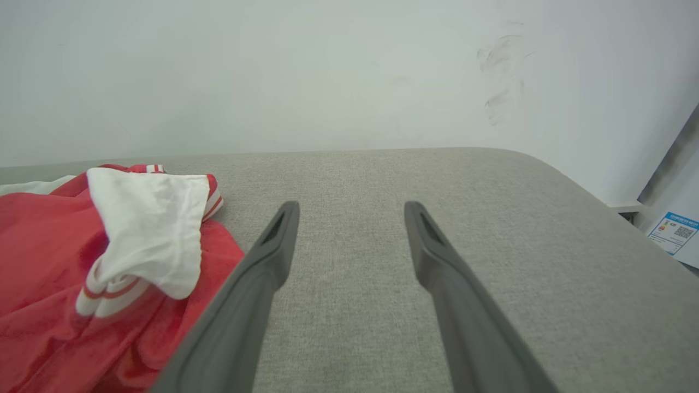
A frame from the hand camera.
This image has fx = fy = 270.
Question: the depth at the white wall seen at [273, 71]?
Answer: 51.1 centimeters.

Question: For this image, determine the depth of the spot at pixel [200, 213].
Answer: 21.7 centimeters.

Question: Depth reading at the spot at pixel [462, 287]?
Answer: 7.1 centimeters.

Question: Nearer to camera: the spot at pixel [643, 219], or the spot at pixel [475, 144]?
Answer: The spot at pixel [475, 144].

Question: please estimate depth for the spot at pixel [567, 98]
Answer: 55.8 centimeters.

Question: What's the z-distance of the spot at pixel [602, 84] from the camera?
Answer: 54.4 centimeters.

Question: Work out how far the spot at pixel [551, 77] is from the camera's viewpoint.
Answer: 53.4 centimeters.

